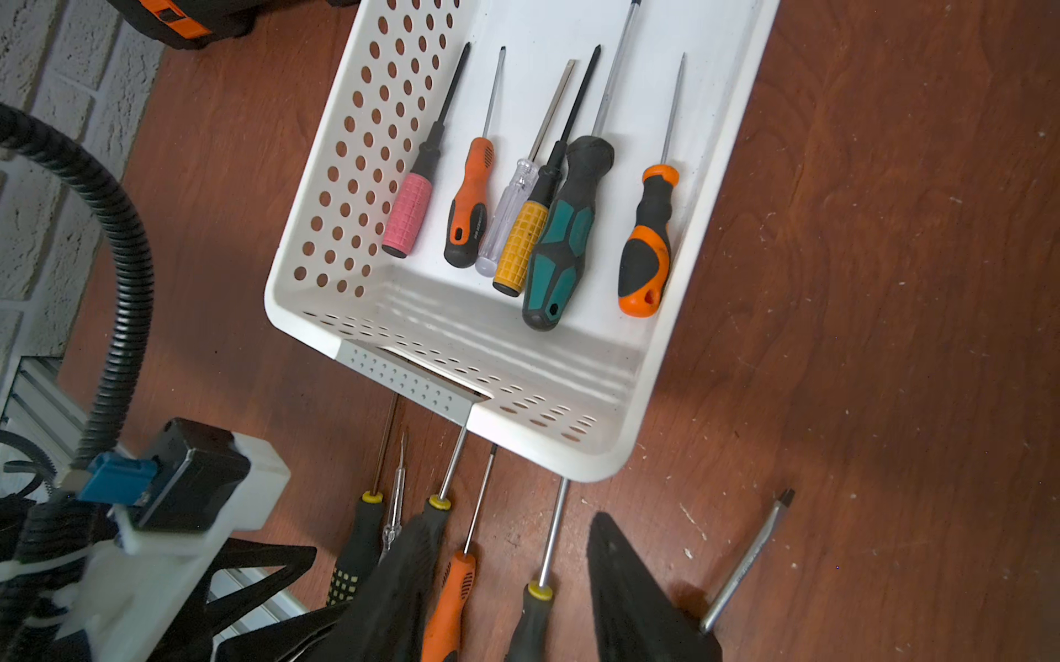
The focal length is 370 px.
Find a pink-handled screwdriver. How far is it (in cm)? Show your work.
Location: (414, 194)
Opposite edges: (392, 255), (470, 44)
Span in the image = sqrt((470 - 392)^2 + (255 - 44)^2) = 225 px
Real span: about 16.4 cm
Depth = focal length * real span / span in the image = 370 * 16.4 / 225 = 27.0 cm
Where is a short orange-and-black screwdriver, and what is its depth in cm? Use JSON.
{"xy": [469, 214], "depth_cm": 24.0}
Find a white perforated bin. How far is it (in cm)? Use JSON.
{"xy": [414, 320], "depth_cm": 27.3}
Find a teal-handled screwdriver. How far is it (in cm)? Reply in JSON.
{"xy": [557, 258], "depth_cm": 20.7}
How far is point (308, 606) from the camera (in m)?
0.277
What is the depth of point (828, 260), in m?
0.192
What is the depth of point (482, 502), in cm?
23.9
